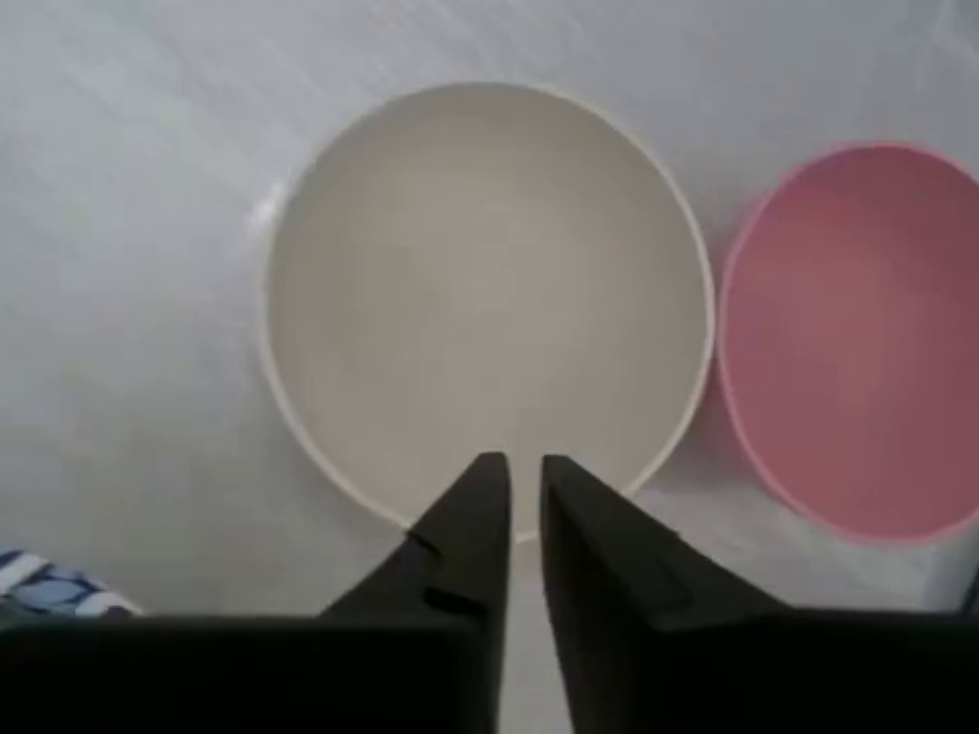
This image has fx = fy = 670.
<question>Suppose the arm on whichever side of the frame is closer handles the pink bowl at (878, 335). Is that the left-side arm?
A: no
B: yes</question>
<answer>A: no</answer>
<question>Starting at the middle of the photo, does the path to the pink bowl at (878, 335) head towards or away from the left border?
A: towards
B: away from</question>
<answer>B: away from</answer>
